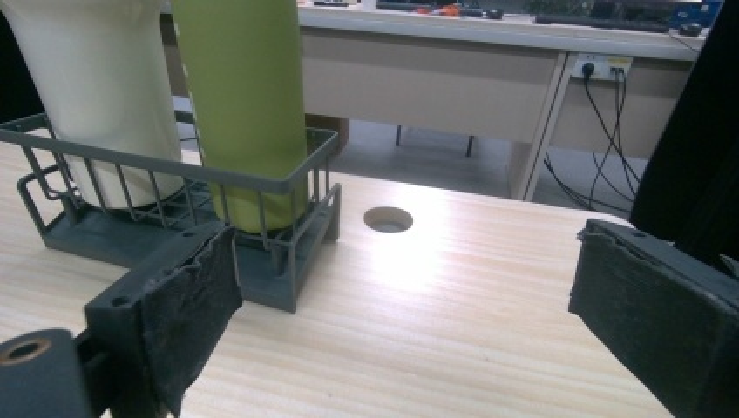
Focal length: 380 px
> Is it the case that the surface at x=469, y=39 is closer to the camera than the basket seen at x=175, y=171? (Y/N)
N.
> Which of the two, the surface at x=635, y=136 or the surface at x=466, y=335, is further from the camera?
The surface at x=635, y=136.
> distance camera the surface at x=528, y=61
Around 1.32 m.
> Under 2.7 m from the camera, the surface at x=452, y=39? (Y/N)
Y.
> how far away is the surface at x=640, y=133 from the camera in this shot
Around 1.36 m.
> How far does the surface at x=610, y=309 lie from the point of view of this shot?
Around 0.08 m.
